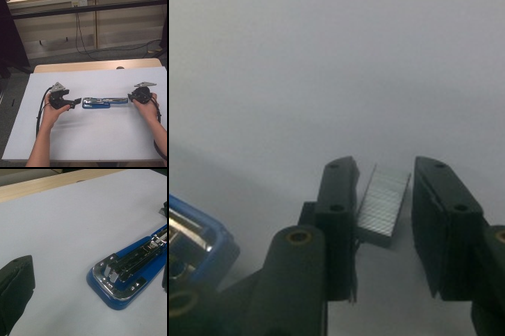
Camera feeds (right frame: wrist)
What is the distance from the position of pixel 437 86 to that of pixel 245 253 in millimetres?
100

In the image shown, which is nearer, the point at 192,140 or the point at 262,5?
the point at 192,140

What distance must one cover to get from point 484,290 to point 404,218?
0.158 feet

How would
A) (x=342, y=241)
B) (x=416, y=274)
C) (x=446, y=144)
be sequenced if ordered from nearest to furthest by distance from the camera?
(x=342, y=241), (x=416, y=274), (x=446, y=144)

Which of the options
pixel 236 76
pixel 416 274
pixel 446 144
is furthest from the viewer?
pixel 236 76

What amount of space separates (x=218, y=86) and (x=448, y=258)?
0.122m

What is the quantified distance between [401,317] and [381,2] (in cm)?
15.2

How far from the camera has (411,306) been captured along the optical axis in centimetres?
9.5

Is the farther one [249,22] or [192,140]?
[249,22]

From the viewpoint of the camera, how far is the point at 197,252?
7.4cm

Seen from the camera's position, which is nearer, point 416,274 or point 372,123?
point 416,274

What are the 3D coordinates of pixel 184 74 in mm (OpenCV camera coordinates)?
(-68, -42, 151)

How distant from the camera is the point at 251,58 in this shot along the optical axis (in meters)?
0.154

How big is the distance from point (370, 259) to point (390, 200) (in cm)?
2.4

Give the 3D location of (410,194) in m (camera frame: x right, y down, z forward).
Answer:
(0.022, 0.008, 0.097)

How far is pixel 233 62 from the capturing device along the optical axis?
153mm

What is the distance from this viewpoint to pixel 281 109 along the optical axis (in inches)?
5.39

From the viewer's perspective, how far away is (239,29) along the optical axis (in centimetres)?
16.6

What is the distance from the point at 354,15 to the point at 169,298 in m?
0.153

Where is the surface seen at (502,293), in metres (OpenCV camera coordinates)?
(0.026, 0.020, 0.051)

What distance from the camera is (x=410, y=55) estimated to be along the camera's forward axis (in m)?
0.149

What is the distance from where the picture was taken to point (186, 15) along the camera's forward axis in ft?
0.572

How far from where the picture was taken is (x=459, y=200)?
66mm
